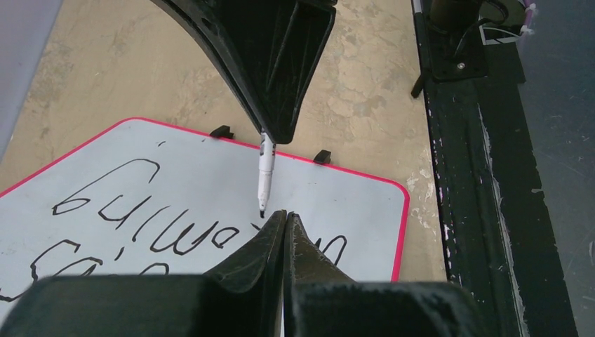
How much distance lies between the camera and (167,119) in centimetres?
48.4

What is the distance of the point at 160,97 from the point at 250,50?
415 mm

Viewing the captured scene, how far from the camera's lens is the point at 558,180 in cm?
34.4

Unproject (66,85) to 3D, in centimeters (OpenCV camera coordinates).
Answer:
(-43.9, -16.0, 55.4)

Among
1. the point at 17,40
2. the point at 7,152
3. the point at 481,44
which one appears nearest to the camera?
the point at 481,44

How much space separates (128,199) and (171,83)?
0.26 meters

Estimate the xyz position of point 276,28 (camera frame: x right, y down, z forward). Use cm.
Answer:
(-1.3, -7.3, 15.3)

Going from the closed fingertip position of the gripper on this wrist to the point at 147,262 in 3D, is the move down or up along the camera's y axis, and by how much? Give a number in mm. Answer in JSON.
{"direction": "down", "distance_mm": 58}

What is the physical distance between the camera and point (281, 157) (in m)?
0.39

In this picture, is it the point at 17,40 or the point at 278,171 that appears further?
the point at 17,40

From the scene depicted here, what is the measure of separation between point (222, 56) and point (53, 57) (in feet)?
2.12

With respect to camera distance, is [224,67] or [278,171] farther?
[278,171]

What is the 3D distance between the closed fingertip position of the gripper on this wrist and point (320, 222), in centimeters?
16.6

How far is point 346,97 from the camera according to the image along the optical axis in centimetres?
43.8

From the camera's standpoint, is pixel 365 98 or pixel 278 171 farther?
pixel 365 98

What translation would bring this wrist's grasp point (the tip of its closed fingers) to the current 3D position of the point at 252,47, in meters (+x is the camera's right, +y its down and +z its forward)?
(-0.017, -0.087, 0.004)

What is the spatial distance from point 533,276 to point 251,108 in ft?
1.13

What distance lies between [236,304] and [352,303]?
0.062ft

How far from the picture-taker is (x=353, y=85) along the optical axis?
0.44 metres

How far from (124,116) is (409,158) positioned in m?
0.46

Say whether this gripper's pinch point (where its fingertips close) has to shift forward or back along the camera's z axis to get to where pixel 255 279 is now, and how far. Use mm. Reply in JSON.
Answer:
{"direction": "back", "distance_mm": 75}

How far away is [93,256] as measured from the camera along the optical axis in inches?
10.64

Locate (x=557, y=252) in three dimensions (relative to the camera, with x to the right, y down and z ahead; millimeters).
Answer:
(274, 87, 320)

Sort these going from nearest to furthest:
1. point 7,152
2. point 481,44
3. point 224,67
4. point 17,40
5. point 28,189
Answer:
1. point 224,67
2. point 28,189
3. point 481,44
4. point 7,152
5. point 17,40

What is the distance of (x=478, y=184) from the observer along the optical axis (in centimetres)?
36.1

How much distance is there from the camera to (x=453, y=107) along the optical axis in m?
0.40

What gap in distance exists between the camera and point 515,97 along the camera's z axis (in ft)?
1.26
